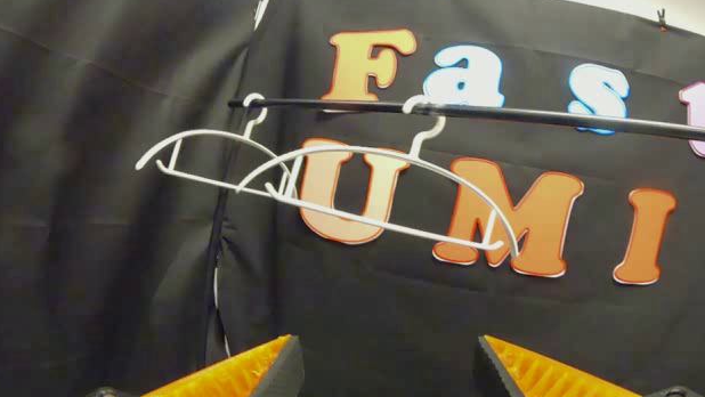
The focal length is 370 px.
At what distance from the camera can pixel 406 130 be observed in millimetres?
991

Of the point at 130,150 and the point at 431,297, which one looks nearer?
the point at 130,150

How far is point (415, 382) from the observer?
0.920 metres

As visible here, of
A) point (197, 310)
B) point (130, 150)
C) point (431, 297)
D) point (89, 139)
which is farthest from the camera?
point (197, 310)

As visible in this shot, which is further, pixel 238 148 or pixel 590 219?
pixel 238 148

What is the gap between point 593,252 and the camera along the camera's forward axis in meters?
0.795

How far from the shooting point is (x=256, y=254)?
113.0cm

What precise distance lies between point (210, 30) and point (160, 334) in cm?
106.8

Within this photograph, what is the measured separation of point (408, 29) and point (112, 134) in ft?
2.998

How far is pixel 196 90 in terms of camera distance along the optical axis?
99.6 centimetres

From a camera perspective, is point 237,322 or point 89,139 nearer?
point 89,139

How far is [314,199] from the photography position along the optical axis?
42.26 inches

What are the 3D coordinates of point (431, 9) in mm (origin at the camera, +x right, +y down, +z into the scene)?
(241, -682, 998)

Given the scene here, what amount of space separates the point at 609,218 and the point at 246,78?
124.3cm

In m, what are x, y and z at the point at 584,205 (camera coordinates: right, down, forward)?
(0.600, 0.035, 0.812)

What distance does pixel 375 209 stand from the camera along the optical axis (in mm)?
1016

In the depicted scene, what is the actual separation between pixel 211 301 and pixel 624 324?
1.250 meters

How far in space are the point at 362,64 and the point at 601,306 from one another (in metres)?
1.064

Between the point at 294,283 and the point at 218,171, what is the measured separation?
0.471m

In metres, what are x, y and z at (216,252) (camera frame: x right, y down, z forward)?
(-0.445, 0.205, 1.121)

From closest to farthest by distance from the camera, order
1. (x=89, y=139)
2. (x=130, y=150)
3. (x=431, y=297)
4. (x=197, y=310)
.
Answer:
1. (x=89, y=139)
2. (x=130, y=150)
3. (x=431, y=297)
4. (x=197, y=310)

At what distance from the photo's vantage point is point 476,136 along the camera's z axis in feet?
3.023

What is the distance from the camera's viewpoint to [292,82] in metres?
1.127
